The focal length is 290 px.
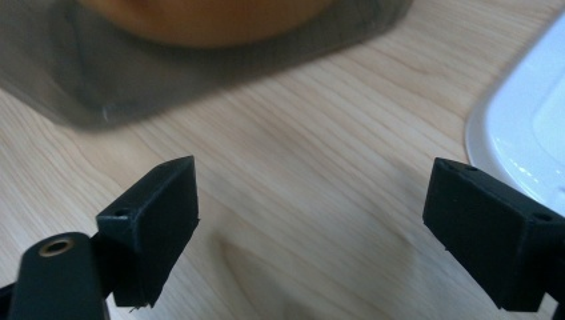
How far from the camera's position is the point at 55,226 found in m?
0.11

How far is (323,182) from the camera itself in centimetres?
12.0

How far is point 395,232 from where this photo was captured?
4.31 inches

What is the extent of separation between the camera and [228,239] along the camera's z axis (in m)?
0.11

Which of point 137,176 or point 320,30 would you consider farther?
point 320,30

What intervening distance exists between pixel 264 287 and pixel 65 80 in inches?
5.67

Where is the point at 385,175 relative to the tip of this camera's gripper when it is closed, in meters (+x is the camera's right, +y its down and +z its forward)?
(0.035, 0.000, 0.009)

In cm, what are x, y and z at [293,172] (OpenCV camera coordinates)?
(0.5, 0.5, 12.2)

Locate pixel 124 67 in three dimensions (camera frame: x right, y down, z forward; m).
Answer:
(-0.083, -0.049, 0.153)

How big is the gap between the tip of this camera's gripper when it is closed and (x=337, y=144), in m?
0.03

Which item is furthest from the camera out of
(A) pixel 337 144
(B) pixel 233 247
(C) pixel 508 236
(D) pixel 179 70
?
(D) pixel 179 70

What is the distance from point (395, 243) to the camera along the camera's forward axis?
0.11m

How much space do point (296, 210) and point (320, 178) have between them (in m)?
0.02

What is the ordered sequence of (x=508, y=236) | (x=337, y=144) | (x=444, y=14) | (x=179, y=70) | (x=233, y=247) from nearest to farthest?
(x=508, y=236), (x=233, y=247), (x=337, y=144), (x=179, y=70), (x=444, y=14)

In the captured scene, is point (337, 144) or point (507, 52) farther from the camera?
point (507, 52)

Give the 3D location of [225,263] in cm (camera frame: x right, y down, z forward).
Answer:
(-2.0, 3.8, 10.5)

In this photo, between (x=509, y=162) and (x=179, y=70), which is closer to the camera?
(x=509, y=162)

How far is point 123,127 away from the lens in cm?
13.4

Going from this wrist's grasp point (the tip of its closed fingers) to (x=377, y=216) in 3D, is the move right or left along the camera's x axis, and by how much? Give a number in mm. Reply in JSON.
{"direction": "right", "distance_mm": 28}

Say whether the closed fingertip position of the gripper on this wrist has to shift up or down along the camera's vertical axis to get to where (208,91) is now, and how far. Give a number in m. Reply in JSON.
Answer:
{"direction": "up", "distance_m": 0.041}

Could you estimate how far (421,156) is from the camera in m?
0.12

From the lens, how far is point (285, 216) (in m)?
0.11

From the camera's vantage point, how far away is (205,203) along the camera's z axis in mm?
116

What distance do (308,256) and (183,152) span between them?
0.07 meters

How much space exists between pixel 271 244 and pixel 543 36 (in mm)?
174

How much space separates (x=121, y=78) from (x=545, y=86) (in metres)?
0.20

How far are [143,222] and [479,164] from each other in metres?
0.13
